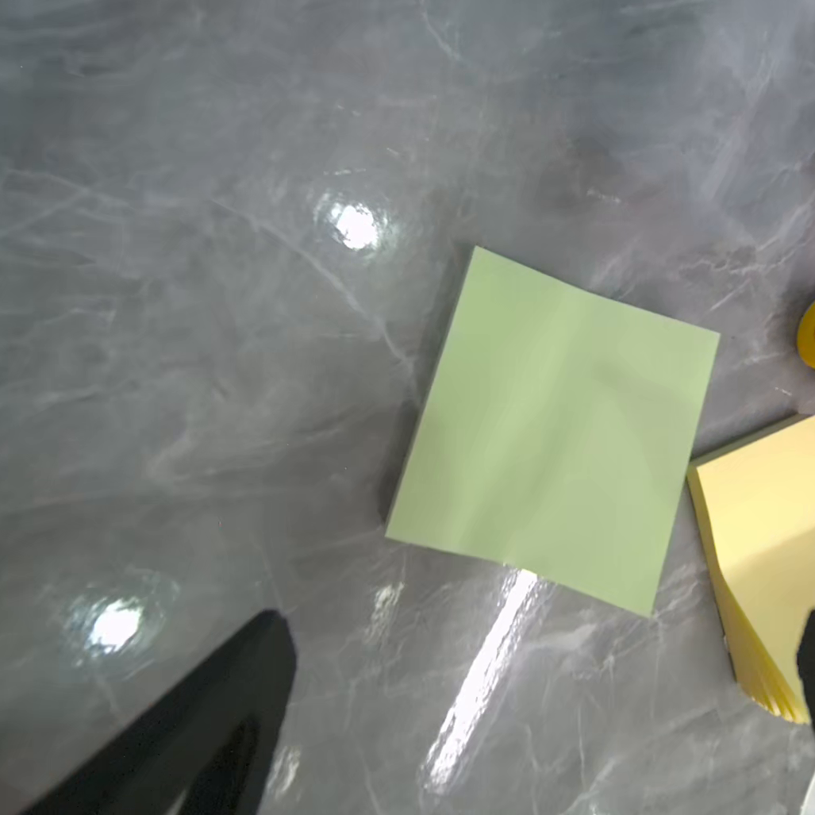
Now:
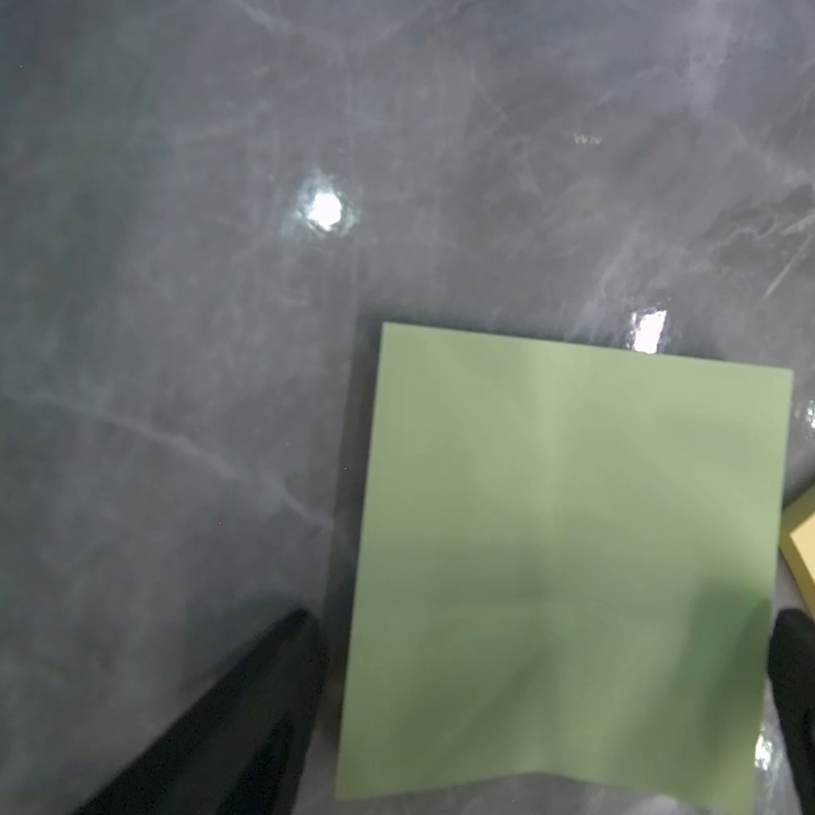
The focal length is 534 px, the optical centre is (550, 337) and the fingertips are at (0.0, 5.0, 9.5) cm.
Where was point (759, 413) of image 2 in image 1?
[692, 363]
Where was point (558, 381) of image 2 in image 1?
[571, 310]
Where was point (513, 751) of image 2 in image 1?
[502, 546]
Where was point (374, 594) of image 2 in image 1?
[434, 415]
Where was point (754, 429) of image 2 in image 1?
[686, 371]
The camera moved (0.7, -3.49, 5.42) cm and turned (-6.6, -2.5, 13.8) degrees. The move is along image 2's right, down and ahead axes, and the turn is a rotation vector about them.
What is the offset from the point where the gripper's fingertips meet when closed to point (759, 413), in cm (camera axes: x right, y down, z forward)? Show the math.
Same point in image 1: (692, 363)
Lens distortion: small
With the camera's turn undone = (692, 363) rotated by (6.6, 2.5, -13.8) degrees = (713, 264)
Parallax in y = 264 − 413 = -149 px
Pixels from centre = 264 − 337 = -73 px
Depth = (focal length × move down − pixels from centre × move ahead) ÷ parallax = (534 × (-3.49) − (-73) × 5.42) ÷ (-149) = (-1863.66 − (-395.66)) ÷ (-149) = -1468 ÷ (-149) = 9.9 cm
Right of the camera = (x − centre x) × depth ÷ focal length = (759 − 550) × 9.9 ÷ 534 = 3.9 cm
Down from the camera = (y − centre y) × depth ÷ focal length = (413 − 337) × 9.9 ÷ 534 = 1.4 cm
From the fingertips = (right, down, depth) − fingertips = (3.9, 1.4, 9.9) − (0.0, 5.0, 9.5) = (3.9, -3.6, 0.4) cm
Between the fingers? no
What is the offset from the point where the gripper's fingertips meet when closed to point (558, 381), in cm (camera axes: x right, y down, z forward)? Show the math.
Same point in image 1: (571, 310)
Lens distortion: small
With the camera's turn undone = (571, 310) rotated by (6.6, 2.5, -13.8) degrees = (580, 241)
Parallax in y = 241 − 381 = -140 px
Pixels from centre = 241 − 337 = -96 px
Depth = (focal length × move down − pixels from centre × move ahead) ÷ parallax = (534 × (-3.49) − (-96) × 5.42) ÷ (-140) = (-1863.66 − (-520.32)) ÷ (-140) = -1343.34 ÷ (-140) = 9.6 cm
Right of the camera = (x − centre x) × depth ÷ focal length = (558 − 550) × 9.6 ÷ 534 = 0.1 cm
Down from the camera = (y − centre y) × depth ÷ focal length = (381 − 337) × 9.6 ÷ 534 = 0.8 cm
From the fingertips = (right, down, depth) − fingertips = (0.1, 0.8, 9.6) − (0.0, 5.0, 9.5) = (0.1, -4.2, 0.1) cm
Between the fingers? no
